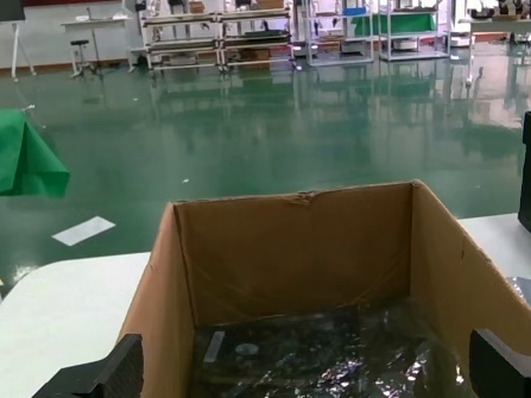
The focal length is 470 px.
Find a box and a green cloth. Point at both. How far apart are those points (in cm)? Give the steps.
Box: pixel (250, 258), depth ≈ 45.8 cm
Green cloth: pixel (4, 157), depth ≈ 151.2 cm
Difference in the image plane ≈ 90.0 cm
Depth difference = 151.2 − 45.8 = 105.4 cm
Total distance = √(difference in the image plane² + depth difference²) = √(90.0² + 105.4²) = 138.6 cm
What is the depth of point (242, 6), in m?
6.685
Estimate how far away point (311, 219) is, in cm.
45.0
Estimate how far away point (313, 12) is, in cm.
656.5
